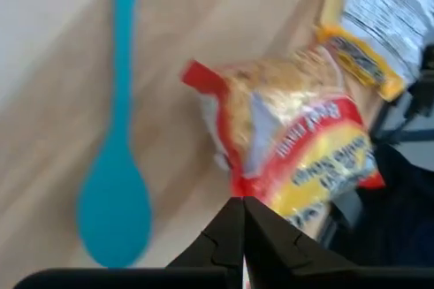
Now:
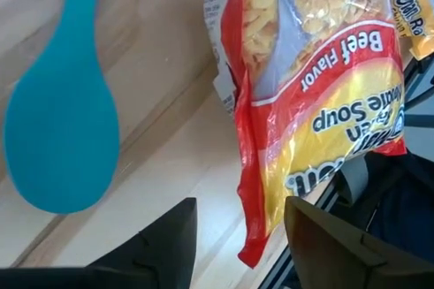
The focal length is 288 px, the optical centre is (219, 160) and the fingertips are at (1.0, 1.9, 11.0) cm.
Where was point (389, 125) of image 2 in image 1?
[358, 168]
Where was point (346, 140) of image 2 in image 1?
[321, 188]
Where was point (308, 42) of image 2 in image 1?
[279, 123]
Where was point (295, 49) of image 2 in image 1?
[269, 132]
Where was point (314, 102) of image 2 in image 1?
[291, 165]
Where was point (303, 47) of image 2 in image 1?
[275, 128]
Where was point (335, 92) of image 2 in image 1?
[307, 153]
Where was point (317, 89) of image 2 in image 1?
[292, 155]
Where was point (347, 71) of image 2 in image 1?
[314, 136]
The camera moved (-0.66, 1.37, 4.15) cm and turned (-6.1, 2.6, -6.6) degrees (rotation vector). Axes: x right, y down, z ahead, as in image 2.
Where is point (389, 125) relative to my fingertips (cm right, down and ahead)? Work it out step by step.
Same point in image 1: (358, 168)
Lens distortion: small
With the camera's turn undone = (358, 168) rotated by (6.1, -2.6, 6.6) degrees = (342, 152)
Shift in x = 342 − 389 = -47 px
Pixels from centre = 342 − 219 = 123 px
Depth = (focal length × move right − pixels from centre × move ahead) ÷ shift = (288 × (-0.66) − 123 × 4.15) ÷ (-47) = (-190.08 − 510.45) ÷ (-47) = -700.53 ÷ (-47) = 14.9 cm
Right of the camera = (x − centre x) × depth ÷ focal length = (389 − 219) × 14.9 ÷ 288 = 8.8 cm
Down from the camera = (y − centre y) × depth ÷ focal length = (125 − 160) × 14.9 ÷ 288 = -1.8 cm
From the fingertips = (right, down, depth) − fingertips = (8.8, -1.8, 14.9) − (1.0, 1.9, 11.0) = (7.8, -3.7, 3.9) cm
Between the fingers? no
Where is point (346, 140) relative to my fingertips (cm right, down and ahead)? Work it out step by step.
Same point in image 1: (321, 188)
Lens distortion: small
With the camera's turn undone = (321, 188) rotated by (6.1, -2.6, 6.6) degrees = (304, 168)
Shift in x = 304 − 346 = -42 px
Pixels from centre = 304 − 219 = 85 px
Depth = (focal length × move right − pixels from centre × move ahead) ÷ shift = (288 × (-0.66) − 85 × 4.15) ÷ (-42) = (-190.08 − 352.75) ÷ (-42) = -542.83 ÷ (-42) = 12.9 cm
Right of the camera = (x − centre x) × depth ÷ focal length = (346 − 219) × 12.9 ÷ 288 = 5.7 cm
Down from the camera = (y − centre y) × depth ÷ focal length = (140 − 160) × 12.9 ÷ 288 = -0.9 cm
From the fingertips = (right, down, depth) − fingertips = (5.7, -0.9, 12.9) − (1.0, 1.9, 11.0) = (4.7, -2.8, 1.9) cm
Between the fingers? no
